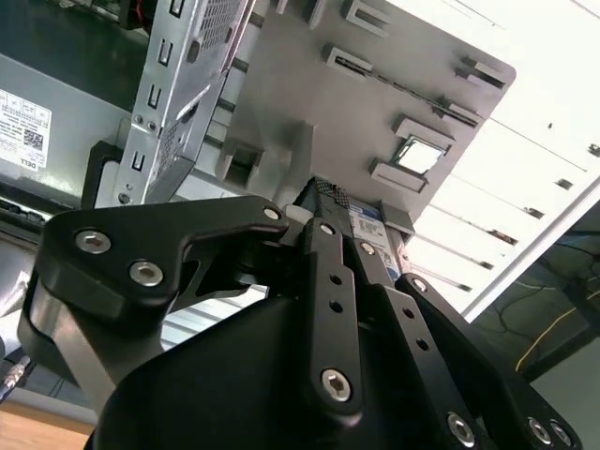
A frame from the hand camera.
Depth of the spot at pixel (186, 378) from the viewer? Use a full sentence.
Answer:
The distance between the lens and the spot at pixel (186, 378) is 6.2 centimetres.
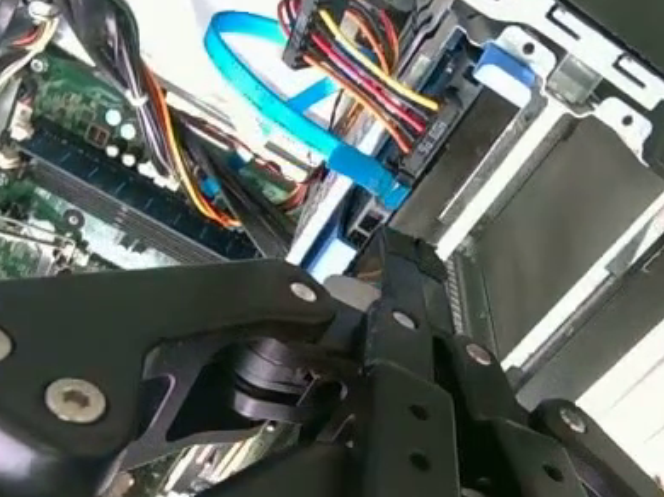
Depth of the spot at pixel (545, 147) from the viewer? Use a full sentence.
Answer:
The distance between the lens and the spot at pixel (545, 147) is 34.8 centimetres.
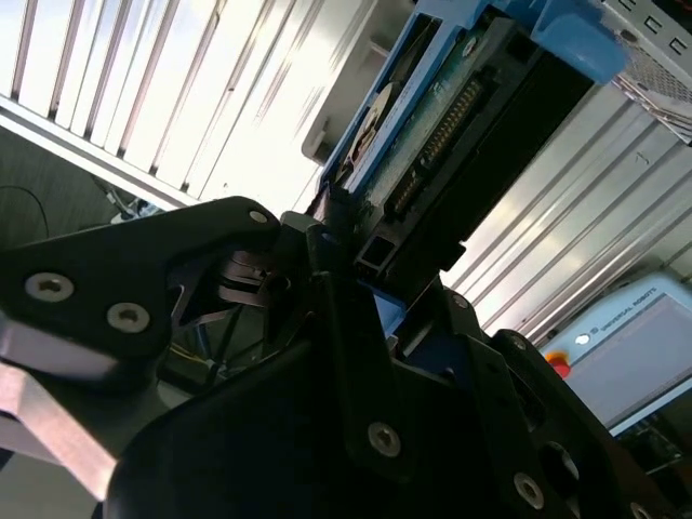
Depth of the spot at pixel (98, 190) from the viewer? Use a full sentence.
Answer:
The distance between the lens and the spot at pixel (98, 190) is 144.9 centimetres.
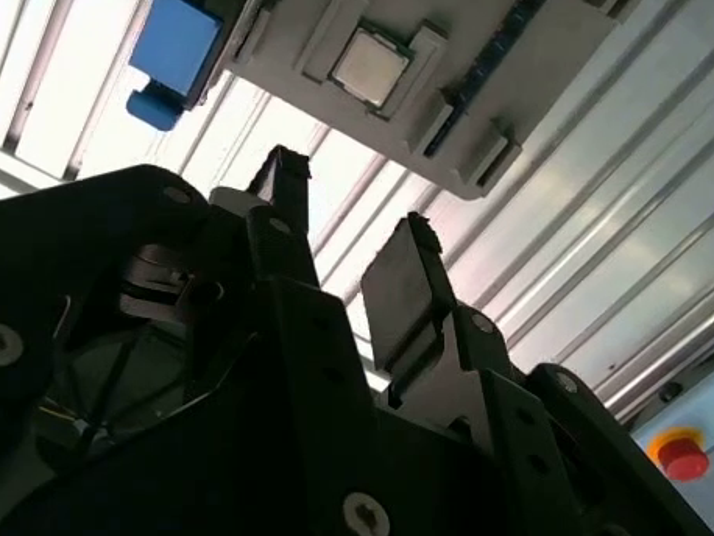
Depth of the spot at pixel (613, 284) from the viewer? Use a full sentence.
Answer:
The distance between the lens and the spot at pixel (613, 284) is 43.0 centimetres.
